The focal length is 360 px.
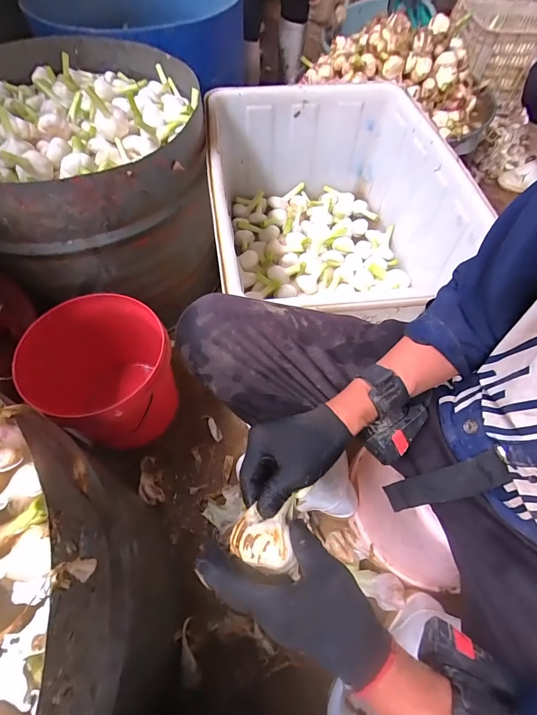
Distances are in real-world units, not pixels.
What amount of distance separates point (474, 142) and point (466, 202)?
1.850 ft

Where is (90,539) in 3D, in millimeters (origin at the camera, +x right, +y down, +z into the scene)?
(-171, 175, 341)

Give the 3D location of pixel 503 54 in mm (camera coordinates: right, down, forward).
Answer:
(848, -1096, 1288)

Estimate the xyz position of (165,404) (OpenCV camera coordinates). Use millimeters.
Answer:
(-245, 111, 845)

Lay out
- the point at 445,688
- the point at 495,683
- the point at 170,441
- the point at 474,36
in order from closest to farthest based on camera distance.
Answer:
1. the point at 445,688
2. the point at 495,683
3. the point at 170,441
4. the point at 474,36

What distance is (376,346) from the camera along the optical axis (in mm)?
448

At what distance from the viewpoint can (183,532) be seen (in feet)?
2.28

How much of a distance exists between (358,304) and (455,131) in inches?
33.84

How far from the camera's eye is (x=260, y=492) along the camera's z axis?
0.33 meters

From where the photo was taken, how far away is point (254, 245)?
3.269 ft

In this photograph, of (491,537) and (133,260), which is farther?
(133,260)

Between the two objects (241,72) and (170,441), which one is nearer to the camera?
(170,441)

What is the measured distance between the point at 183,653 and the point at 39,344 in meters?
0.60

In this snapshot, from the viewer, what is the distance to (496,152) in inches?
49.86

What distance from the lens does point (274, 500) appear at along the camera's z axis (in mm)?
325

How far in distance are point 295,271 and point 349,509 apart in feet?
1.89

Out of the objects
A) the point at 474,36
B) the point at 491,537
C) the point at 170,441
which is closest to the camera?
the point at 491,537

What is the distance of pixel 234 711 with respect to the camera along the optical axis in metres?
0.57

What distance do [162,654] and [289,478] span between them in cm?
49.0

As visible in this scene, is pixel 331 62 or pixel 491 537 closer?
pixel 491 537

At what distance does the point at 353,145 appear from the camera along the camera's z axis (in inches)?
39.92

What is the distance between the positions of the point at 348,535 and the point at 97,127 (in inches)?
36.62

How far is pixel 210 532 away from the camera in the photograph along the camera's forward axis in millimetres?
704
